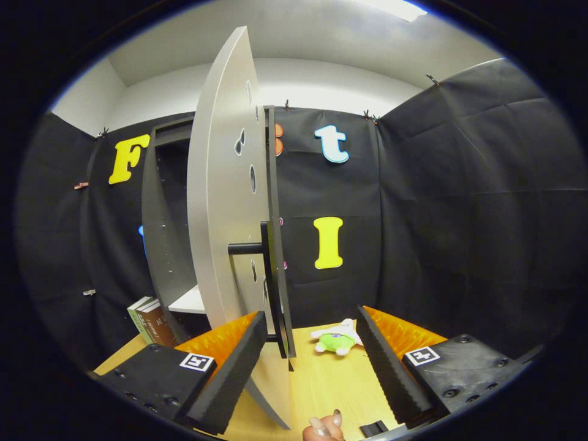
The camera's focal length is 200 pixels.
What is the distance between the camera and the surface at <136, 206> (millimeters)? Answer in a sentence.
Seen from the camera, the surface at <136, 206> lies at a depth of 770 millimeters.
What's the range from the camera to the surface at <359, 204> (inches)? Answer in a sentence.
The range from the camera to the surface at <359, 204> is 41.8 inches.
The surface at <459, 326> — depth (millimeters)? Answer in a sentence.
In camera coordinates, the surface at <459, 326> has a depth of 515 millimeters.
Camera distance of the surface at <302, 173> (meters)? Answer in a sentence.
Measured from the camera, the surface at <302, 173> is 1.026 meters away.
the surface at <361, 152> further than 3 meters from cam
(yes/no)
No
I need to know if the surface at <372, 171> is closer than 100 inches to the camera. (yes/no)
Yes
